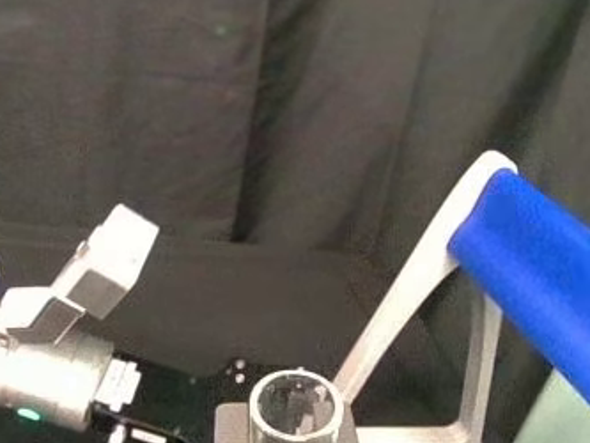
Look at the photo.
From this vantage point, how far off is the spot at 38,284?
Close to 72 centimetres.
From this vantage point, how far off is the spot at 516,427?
Close to 109 centimetres.
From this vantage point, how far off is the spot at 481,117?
Close to 86 centimetres.
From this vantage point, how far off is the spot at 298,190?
Close to 89 centimetres.
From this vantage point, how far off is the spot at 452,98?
Close to 85 centimetres.
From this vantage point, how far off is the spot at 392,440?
Close to 61 centimetres.
